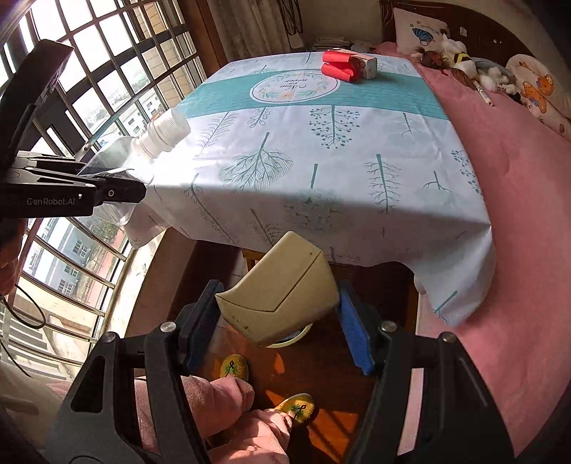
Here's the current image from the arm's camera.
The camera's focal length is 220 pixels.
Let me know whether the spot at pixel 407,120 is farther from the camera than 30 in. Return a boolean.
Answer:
false
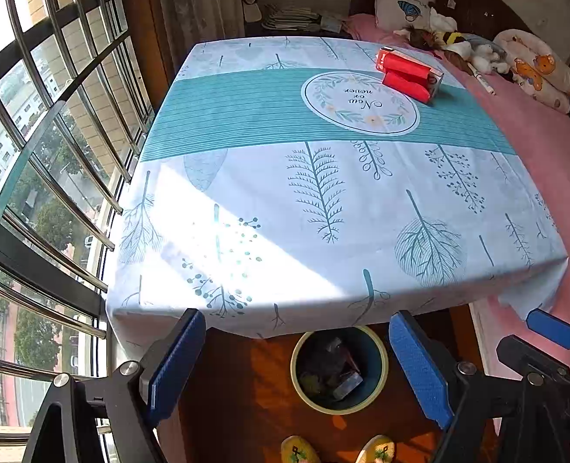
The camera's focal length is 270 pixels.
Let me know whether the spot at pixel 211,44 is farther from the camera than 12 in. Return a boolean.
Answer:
true
